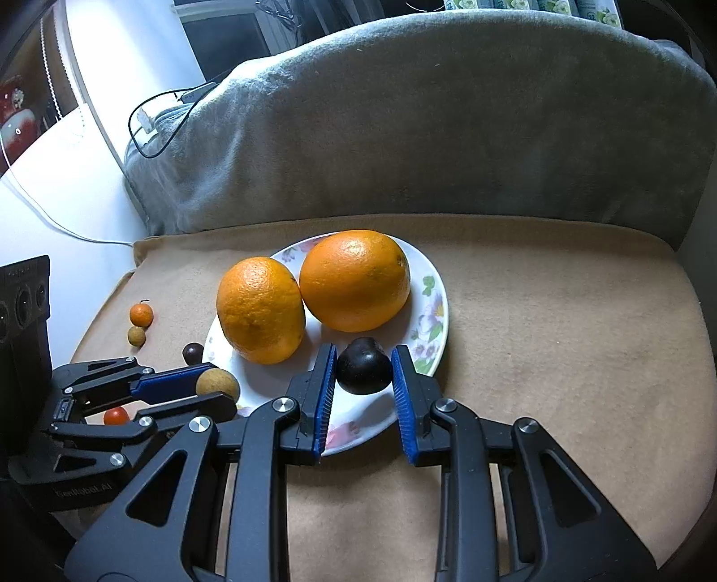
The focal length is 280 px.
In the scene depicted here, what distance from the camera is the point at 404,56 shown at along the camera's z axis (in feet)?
0.465

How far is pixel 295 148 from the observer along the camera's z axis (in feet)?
0.726

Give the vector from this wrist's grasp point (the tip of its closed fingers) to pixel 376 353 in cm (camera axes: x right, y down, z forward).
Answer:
(0.6, -0.7, -1.4)

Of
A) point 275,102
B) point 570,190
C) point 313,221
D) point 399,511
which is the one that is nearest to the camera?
point 399,511

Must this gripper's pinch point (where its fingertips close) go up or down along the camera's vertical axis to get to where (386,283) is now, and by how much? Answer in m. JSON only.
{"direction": "up", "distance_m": 0.036}

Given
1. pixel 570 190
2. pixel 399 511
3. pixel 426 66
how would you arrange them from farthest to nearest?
pixel 570 190
pixel 426 66
pixel 399 511

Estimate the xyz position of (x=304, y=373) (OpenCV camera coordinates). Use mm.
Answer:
(-21, 35, 101)

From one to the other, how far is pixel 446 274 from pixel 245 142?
0.220 metres

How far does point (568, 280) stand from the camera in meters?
0.161

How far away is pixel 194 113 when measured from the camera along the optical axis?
235 mm

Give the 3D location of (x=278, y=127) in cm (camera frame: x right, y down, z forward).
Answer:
(-7.1, -13.7, 20.8)

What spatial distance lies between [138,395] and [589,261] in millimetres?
323

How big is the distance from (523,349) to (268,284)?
160 mm

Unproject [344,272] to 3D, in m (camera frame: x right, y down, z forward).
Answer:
(-0.008, -0.006, 0.151)

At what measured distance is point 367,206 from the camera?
0.838 feet

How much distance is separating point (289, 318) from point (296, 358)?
0.151 feet

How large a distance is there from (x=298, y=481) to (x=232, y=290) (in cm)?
12.2

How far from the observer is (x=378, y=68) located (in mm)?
154

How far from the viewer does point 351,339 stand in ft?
0.617

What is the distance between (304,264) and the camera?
17.2 cm

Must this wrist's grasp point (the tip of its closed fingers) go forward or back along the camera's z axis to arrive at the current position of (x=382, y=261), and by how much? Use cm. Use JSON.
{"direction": "forward", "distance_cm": 2.2}

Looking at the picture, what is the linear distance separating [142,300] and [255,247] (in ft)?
0.782

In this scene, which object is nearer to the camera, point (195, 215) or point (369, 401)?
point (369, 401)

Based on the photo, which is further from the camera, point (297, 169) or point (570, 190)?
point (297, 169)

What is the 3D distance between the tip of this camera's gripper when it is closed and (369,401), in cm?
3.2

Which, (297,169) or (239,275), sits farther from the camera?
(297,169)

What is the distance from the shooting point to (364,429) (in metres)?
0.121
